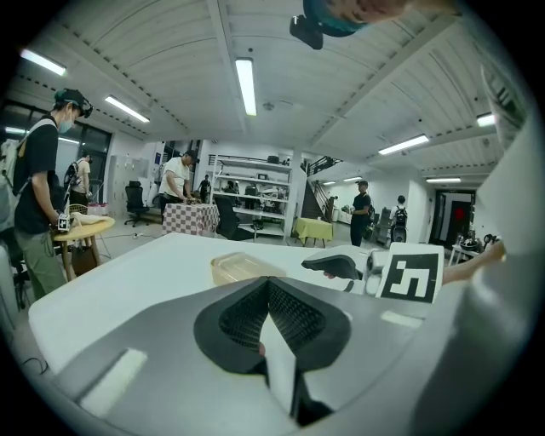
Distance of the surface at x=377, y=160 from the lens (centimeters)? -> 328.8 centimeters.
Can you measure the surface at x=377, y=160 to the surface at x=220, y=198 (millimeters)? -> 4745 millimeters.
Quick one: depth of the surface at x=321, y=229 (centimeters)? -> 270.2 centimeters.
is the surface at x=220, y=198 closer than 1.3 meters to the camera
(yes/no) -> No.
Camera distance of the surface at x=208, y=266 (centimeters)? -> 35.4 centimeters.
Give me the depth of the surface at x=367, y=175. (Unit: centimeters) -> 475.1 centimeters.
